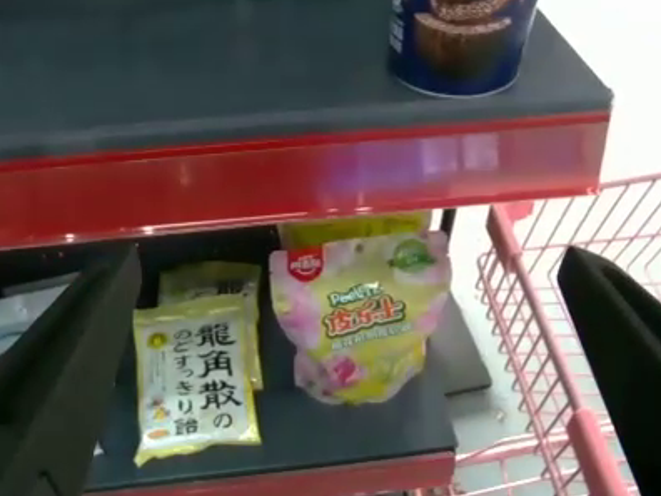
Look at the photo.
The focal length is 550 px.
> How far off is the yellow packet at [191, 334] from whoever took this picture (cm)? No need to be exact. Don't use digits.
Sixty-four centimetres
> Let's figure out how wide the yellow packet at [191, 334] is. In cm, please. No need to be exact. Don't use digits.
Twelve centimetres
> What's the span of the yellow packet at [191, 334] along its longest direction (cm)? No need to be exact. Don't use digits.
Seventeen centimetres
